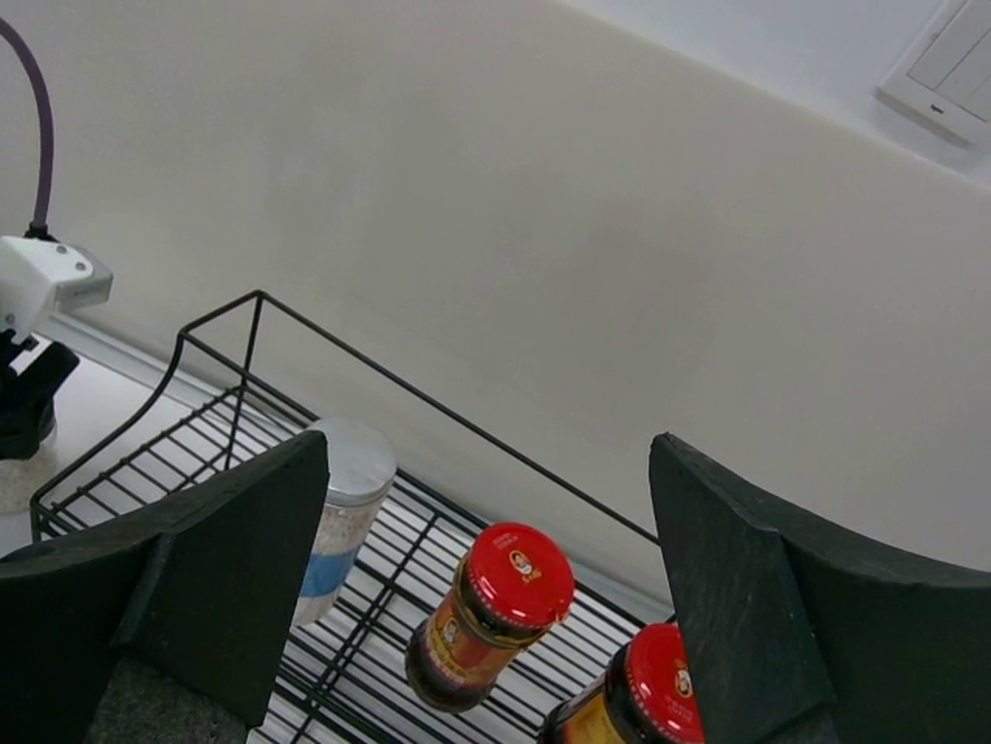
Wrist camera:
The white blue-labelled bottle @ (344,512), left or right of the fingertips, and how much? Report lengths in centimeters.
left 8.5 cm
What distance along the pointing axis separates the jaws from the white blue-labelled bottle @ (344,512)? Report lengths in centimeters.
7.2 cm
